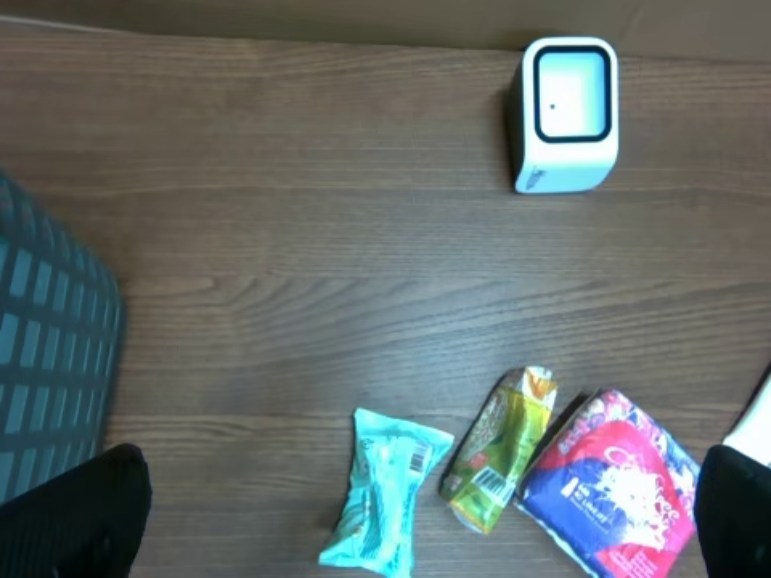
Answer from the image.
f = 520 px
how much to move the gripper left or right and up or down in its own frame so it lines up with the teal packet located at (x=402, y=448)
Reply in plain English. To center the teal packet located at (x=402, y=448) on the tool axis, the gripper moves 1.1 centimetres to the left and 23.5 centimetres down.
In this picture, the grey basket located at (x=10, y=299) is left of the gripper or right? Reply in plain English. Confirmed: left.
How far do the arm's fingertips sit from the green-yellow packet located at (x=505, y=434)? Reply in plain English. About 34.6 centimetres from the green-yellow packet located at (x=505, y=434).
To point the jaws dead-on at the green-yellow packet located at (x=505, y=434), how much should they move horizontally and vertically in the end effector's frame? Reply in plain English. Aligning the claw with the green-yellow packet located at (x=505, y=434) in the gripper's own frame takes 7.3 centimetres to the right and 21.9 centimetres down.
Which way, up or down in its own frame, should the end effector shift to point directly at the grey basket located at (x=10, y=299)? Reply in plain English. To aim directly at the grey basket located at (x=10, y=299), the end effector must shift, in its own frame, down.
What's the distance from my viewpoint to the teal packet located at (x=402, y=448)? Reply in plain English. It's 43.1 centimetres away.
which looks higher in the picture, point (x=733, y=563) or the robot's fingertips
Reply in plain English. In the picture, the robot's fingertips appear higher than point (x=733, y=563).
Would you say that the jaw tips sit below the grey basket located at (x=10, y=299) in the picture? Yes.
